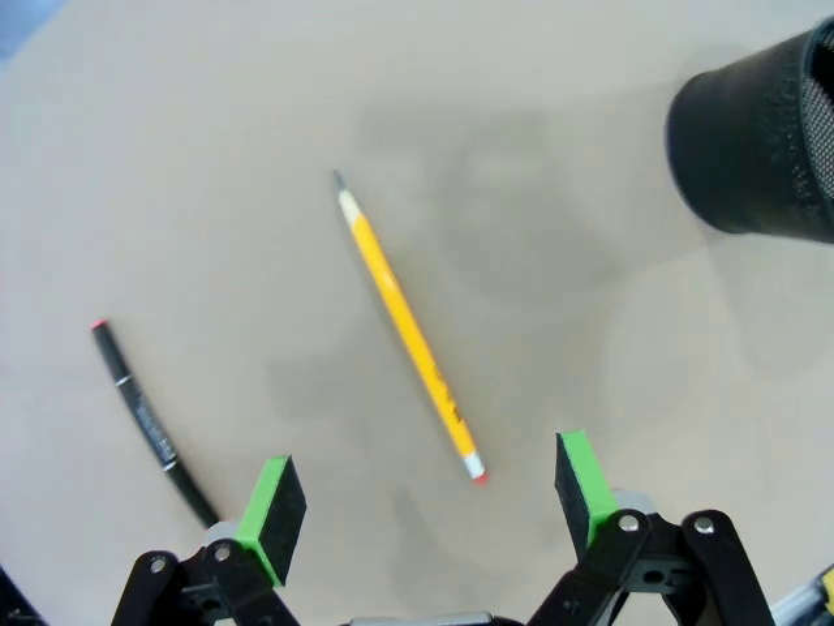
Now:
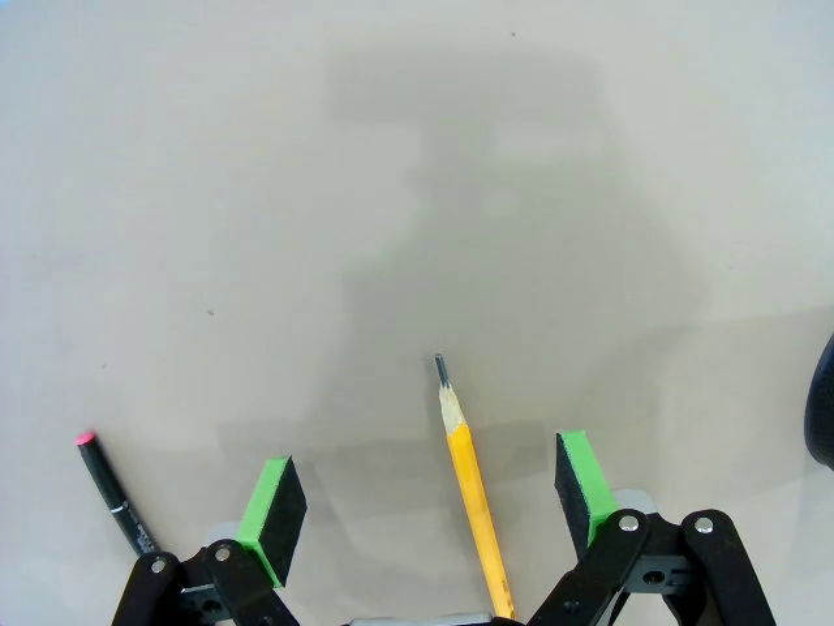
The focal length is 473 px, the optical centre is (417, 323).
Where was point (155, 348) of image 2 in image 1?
[149, 236]
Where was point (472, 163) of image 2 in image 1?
[331, 54]
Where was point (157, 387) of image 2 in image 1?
[151, 267]
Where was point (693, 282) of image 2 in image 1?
[510, 88]
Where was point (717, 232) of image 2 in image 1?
[518, 52]
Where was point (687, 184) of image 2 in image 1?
[482, 27]
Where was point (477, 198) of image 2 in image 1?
[338, 73]
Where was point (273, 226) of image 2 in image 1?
[217, 126]
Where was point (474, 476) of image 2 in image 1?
[382, 268]
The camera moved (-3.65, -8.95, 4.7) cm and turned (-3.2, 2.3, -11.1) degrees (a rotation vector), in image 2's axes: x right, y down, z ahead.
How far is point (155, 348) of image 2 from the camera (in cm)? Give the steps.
Same point in image 1: (149, 236)
Lens distortion: too large to triangulate
Depth by eye ≈ 15.2 cm
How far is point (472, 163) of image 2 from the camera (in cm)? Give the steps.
Same point in image 1: (331, 54)
Lens distortion: too large to triangulate
Depth by eye ≈ 12.9 cm
